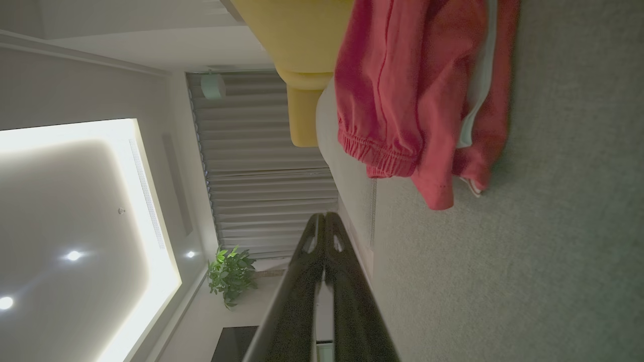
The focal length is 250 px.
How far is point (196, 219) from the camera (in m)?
4.033
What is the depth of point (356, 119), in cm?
18.5
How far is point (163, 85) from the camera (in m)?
3.237
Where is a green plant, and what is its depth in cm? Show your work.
Pixel: (231, 274)
Edge pixels: (230, 251), (234, 306)
Size in pixels = sqrt((234 - 230)^2 + (306 - 251)^2) = 55 px
Real size ≈ 75.9 cm
Distance from the camera = focal length * real size / size in pixels = 250 * 75.9 / 55 = 345.0 cm
